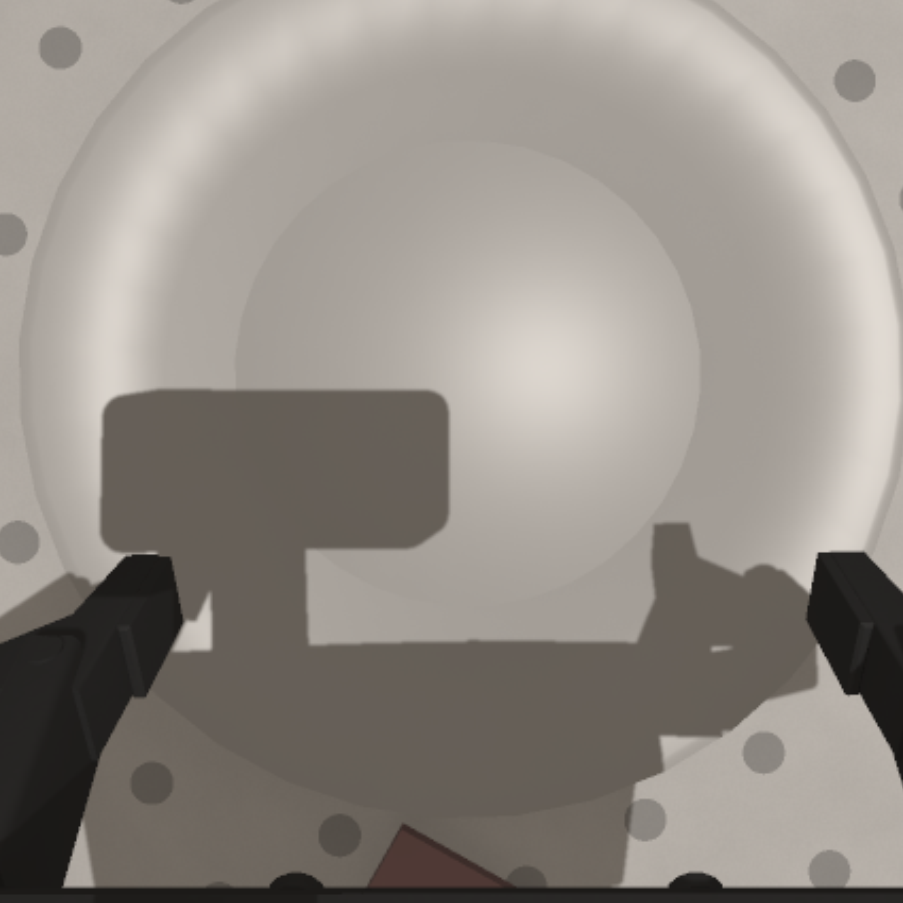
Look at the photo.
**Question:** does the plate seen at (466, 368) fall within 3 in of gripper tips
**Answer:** No.

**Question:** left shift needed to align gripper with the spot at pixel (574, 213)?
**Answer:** No.

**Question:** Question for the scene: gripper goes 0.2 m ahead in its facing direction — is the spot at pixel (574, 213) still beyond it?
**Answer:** No.

